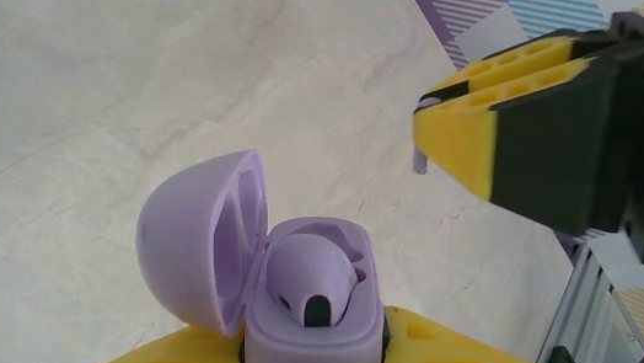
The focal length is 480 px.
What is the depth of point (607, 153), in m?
0.155
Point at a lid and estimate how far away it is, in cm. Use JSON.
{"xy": [203, 222], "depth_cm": 6.7}
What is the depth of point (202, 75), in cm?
37.0
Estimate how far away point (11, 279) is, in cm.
24.2
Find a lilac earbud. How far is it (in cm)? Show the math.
Position in the image: (312, 278)
Opposite edges: (312, 234), (312, 326)
Size in the image = 326 - 234 = 92 px
Real size: about 1.3 cm
Depth = focal length * real size / size in the image = 480 * 1.3 / 92 = 6.8 cm
